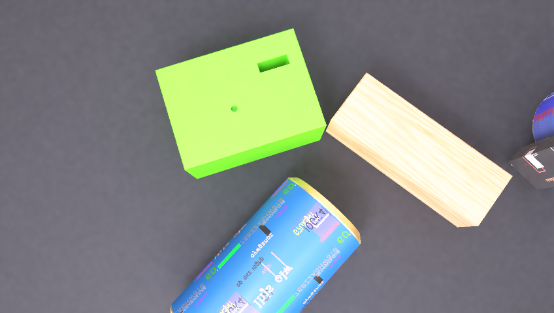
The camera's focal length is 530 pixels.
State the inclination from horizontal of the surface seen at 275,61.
90 deg

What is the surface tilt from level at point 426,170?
0 deg

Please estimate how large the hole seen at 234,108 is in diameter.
0.4 centimeters

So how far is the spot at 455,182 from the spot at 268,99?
13.7 centimeters

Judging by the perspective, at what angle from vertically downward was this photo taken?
9 deg

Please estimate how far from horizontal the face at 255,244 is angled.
33 deg

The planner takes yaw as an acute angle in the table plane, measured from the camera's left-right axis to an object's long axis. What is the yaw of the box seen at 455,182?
37 deg

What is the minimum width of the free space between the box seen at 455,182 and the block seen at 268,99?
0.6 centimeters

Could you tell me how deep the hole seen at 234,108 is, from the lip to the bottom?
0.4 centimeters

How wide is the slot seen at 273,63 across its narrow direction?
0.7 centimeters

